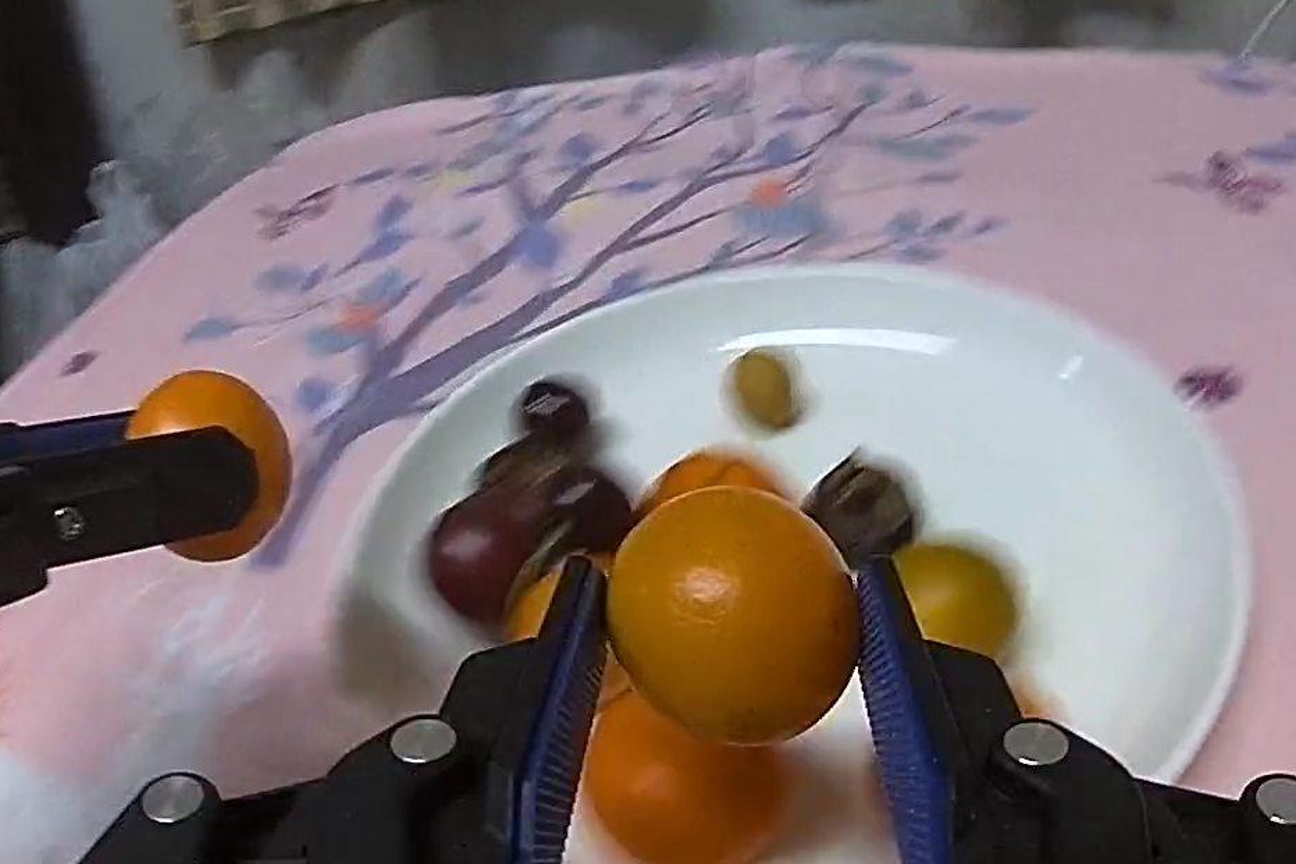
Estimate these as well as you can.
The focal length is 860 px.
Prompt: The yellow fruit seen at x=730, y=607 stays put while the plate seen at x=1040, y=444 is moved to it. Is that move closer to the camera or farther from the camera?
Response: closer

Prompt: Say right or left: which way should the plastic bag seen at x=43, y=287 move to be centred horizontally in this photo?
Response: right

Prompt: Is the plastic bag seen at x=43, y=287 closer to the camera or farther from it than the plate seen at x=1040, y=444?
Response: farther

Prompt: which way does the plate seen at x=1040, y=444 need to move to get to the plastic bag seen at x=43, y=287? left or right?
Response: left

